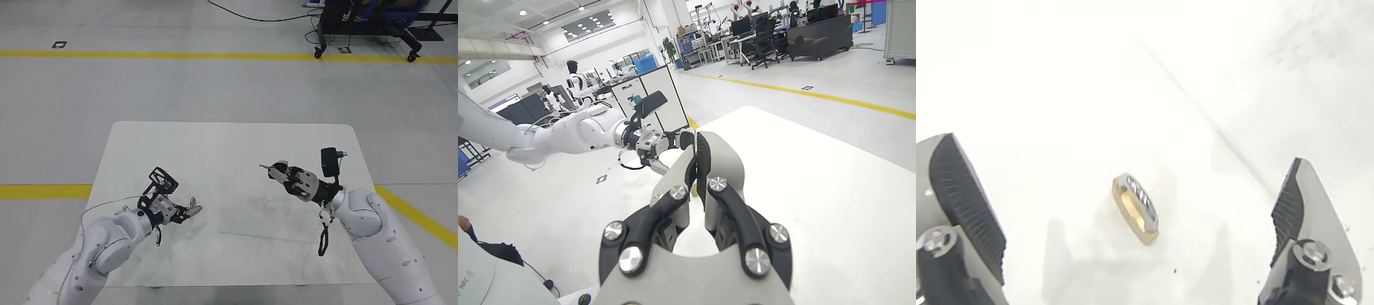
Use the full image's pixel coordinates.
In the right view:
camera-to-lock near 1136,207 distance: 0.210 m.
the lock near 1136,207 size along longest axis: 0.051 m.
